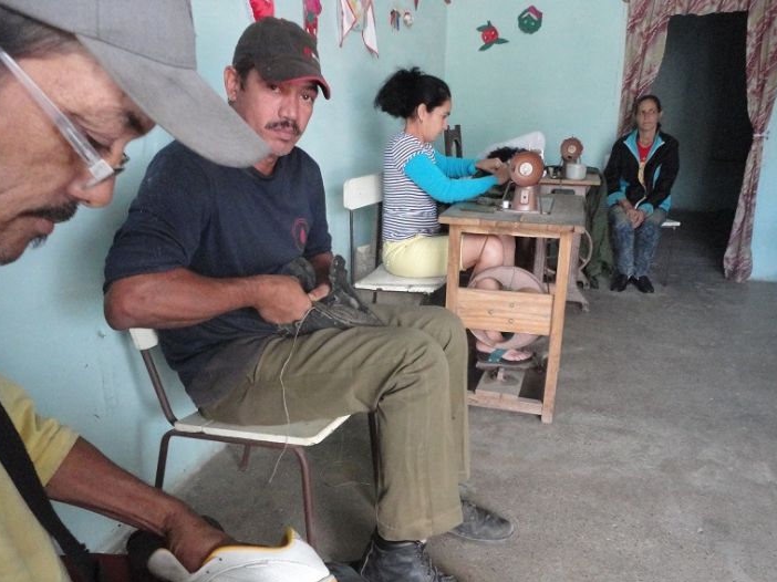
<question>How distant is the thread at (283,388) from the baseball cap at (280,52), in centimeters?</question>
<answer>61.4</answer>
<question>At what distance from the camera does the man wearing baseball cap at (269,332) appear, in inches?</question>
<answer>65.0</answer>
